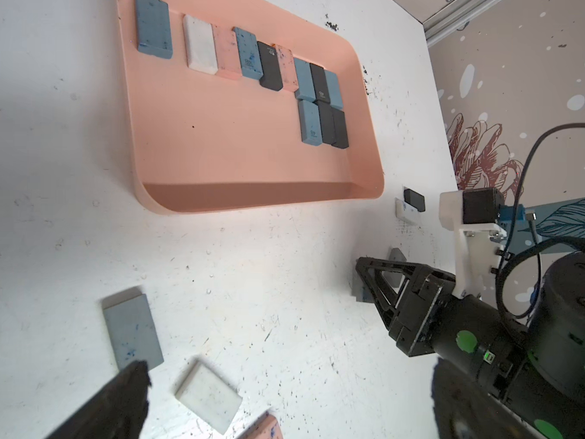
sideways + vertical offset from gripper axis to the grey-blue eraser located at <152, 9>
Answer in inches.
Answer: left by 4.3 and up by 4.6
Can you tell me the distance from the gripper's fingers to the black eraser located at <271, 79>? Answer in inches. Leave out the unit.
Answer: 10.6
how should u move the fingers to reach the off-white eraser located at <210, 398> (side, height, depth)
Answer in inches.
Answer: left by 2.2, down by 4.7 and forward by 2.6
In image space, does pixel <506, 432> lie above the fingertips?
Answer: no
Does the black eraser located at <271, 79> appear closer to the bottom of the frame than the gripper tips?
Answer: no
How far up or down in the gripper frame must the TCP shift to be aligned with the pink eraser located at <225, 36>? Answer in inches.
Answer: up by 3.9
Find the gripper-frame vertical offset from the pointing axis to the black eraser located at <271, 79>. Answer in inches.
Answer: up by 2.5
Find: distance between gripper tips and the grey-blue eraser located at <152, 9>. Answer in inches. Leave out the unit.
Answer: 10.5
